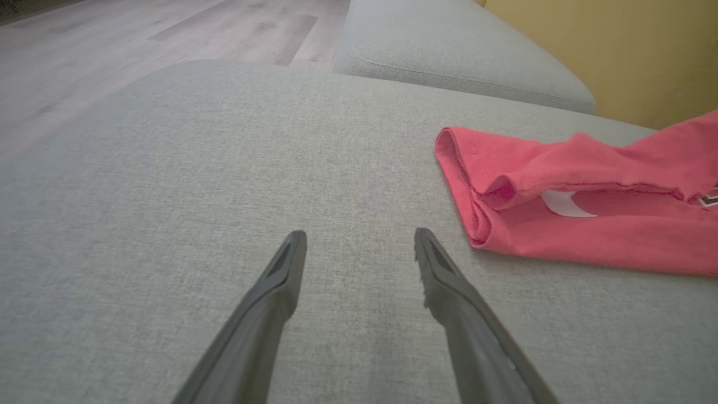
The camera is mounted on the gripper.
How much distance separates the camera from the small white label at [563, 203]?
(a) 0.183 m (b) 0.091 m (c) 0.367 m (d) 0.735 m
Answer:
(a) 0.183 m
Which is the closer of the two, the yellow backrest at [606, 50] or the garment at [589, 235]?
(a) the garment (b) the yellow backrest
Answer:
(a) the garment
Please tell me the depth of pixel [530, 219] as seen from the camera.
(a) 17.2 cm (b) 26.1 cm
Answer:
(a) 17.2 cm
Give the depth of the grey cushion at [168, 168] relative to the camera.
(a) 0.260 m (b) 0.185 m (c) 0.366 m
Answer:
(b) 0.185 m
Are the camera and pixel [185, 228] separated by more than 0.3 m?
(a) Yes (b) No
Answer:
(b) No
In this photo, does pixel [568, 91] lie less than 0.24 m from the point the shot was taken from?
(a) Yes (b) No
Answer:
(b) No
